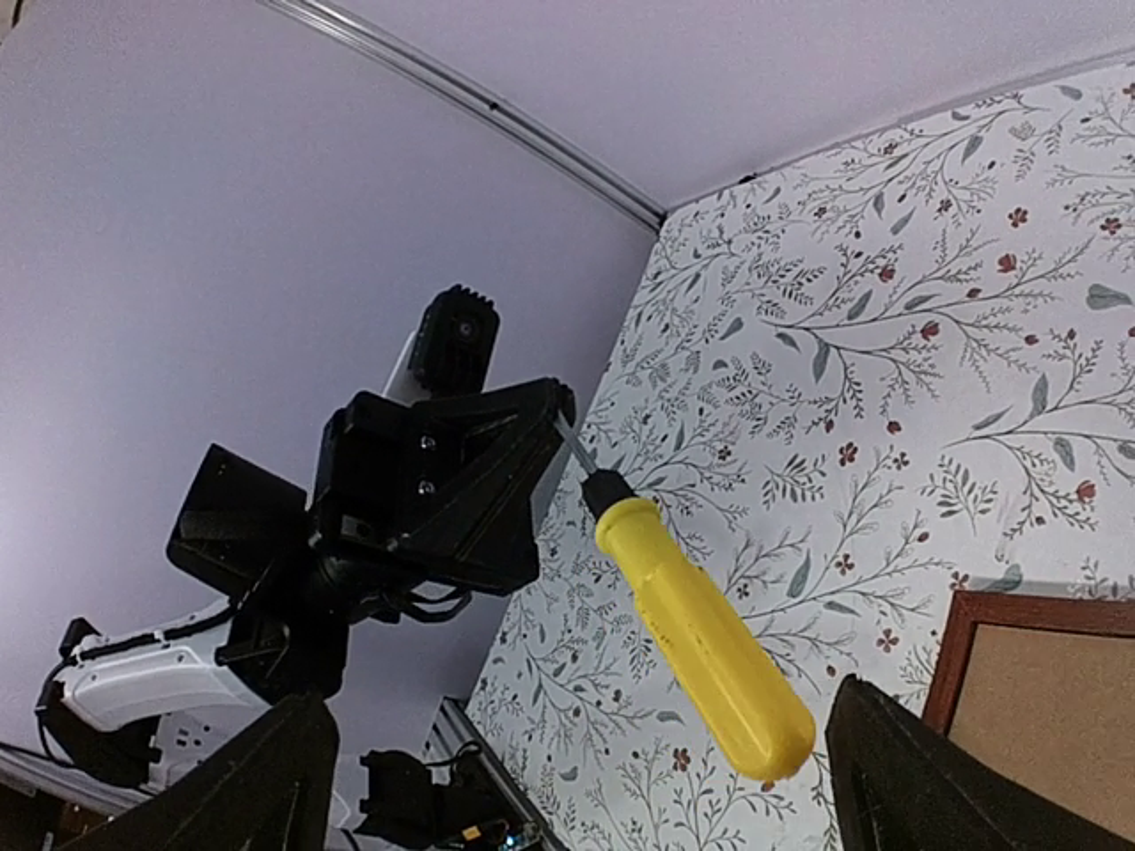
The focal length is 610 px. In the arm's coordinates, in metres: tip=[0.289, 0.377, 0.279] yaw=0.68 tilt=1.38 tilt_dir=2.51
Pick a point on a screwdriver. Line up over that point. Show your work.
Screwdriver: pixel (763, 726)
Spot straight below the gripper: (1020, 762)
Error right in the picture: about 0.013 m (as if seen from straight overhead; perspective puts the point's pixel left of the landing spot)
Error up in the picture: about 0.001 m
Picture right, in the arm's axes = (cos(yaw), sin(yaw)) = (cos(0.68), sin(0.68)) = (0.778, 0.629)
Picture up, in the arm's axes = (-sin(yaw), cos(yaw)) = (-0.629, 0.778)
Move = error right * picture right + error up * picture up = 0.013 * (0.778, 0.629) + 0.001 * (-0.629, 0.778) = (0.009, 0.009) m
Goal = tip + move = (0.289, 0.377) + (0.009, 0.009) = (0.298, 0.386) m
Distance to move = sqrt(0.009^2 + 0.009^2) = 0.013 m
Lined up already (within 0.02 m)? 0.013 < 0.02, so yes
